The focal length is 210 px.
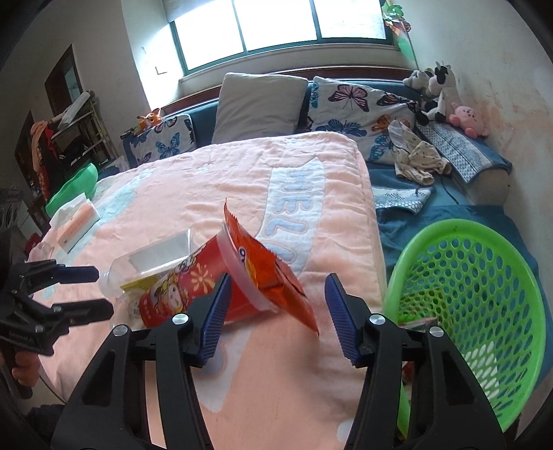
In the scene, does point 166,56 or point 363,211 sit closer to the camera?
point 363,211

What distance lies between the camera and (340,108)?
941 mm

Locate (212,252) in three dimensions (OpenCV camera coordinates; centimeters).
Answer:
(-4.9, 2.2, 15.4)

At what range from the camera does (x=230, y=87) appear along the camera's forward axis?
3.386 feet

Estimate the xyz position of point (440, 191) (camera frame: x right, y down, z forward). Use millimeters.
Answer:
(662, -128, 675)

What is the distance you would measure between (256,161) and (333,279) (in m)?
0.36

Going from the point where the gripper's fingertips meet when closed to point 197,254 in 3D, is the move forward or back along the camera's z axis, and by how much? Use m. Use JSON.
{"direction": "forward", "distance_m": 0.032}

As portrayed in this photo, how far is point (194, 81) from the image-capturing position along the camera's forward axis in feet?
5.25

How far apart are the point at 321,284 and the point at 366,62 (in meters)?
1.92

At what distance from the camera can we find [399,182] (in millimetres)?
754

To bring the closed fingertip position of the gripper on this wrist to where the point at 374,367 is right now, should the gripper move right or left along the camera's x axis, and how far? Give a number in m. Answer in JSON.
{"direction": "right", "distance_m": 0.029}

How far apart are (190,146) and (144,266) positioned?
1215 millimetres

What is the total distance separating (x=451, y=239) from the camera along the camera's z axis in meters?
0.20

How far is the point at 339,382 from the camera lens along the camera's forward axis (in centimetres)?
12.9

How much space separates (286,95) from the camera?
99.3 cm

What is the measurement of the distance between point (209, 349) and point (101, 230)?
1.672 ft

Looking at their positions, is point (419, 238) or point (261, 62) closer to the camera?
point (419, 238)

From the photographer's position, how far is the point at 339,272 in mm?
204

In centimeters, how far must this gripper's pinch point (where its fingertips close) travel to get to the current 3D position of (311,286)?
8.4

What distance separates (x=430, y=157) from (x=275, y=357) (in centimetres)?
97.8

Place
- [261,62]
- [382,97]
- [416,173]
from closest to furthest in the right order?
1. [416,173]
2. [382,97]
3. [261,62]

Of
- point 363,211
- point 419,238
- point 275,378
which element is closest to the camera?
point 275,378

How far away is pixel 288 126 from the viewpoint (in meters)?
1.06

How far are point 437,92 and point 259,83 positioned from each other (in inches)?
38.18

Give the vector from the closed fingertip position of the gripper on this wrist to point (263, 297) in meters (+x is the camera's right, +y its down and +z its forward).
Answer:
(-0.012, 0.017, 0.016)

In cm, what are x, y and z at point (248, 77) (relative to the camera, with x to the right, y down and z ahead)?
(-16.8, -82.3, 99.5)

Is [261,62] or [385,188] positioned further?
[261,62]
